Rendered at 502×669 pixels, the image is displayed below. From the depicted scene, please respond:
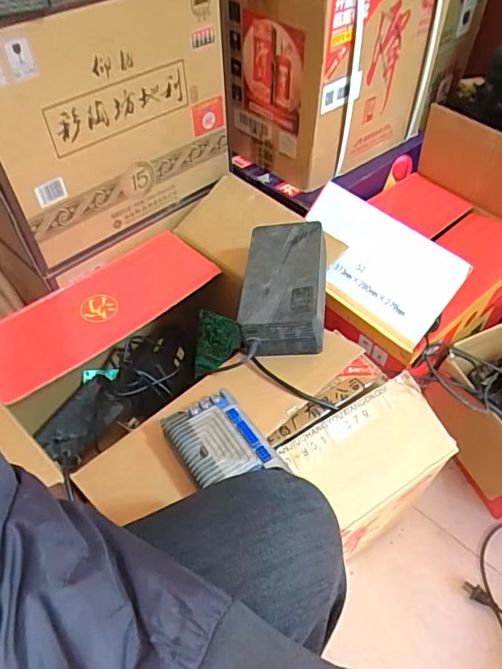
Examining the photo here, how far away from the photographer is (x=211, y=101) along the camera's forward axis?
784 mm

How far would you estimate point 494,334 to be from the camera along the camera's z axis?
0.819 meters

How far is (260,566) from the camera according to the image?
28.2cm

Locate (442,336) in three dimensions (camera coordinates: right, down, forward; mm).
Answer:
(287, 4, 724)

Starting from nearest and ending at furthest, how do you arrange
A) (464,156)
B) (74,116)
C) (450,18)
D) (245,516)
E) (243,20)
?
(245,516), (74,116), (243,20), (464,156), (450,18)

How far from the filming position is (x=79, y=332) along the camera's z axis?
0.737m

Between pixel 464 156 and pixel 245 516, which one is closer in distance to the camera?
pixel 245 516

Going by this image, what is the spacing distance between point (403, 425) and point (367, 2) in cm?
57.0

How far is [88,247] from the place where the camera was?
76.9cm

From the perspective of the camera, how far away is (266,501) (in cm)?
30.8

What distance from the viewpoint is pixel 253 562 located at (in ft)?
0.930

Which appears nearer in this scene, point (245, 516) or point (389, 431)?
point (245, 516)

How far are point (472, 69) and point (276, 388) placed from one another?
147.2 centimetres

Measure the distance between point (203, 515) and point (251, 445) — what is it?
8.46 inches

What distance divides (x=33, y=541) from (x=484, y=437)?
61.8 cm

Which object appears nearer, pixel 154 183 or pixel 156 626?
pixel 156 626

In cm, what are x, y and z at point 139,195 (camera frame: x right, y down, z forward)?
(-17.1, -21.3, 78.6)

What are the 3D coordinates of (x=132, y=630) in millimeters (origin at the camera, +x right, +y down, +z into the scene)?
(-57, 143, 233)

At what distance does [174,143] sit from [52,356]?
14.68 inches

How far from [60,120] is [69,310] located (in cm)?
25.4

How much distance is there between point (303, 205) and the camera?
2.747ft

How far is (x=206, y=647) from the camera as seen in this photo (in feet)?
0.737

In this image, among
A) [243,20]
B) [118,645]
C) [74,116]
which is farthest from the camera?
[243,20]
